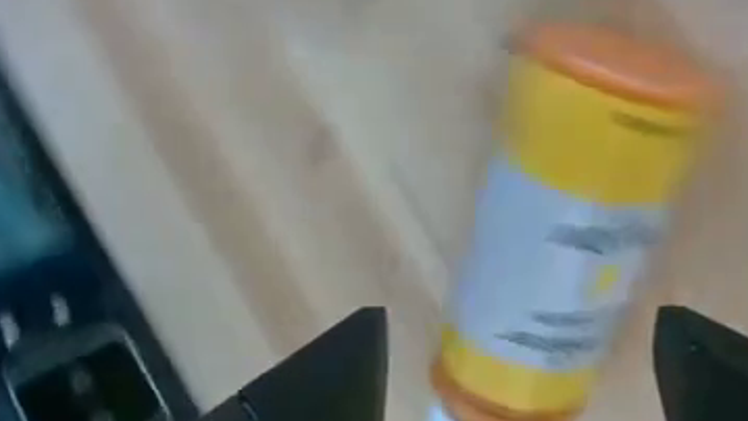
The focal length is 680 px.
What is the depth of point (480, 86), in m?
0.153
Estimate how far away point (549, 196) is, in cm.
10.9
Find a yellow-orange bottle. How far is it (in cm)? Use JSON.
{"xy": [611, 96], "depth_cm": 10.1}
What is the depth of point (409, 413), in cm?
19.7
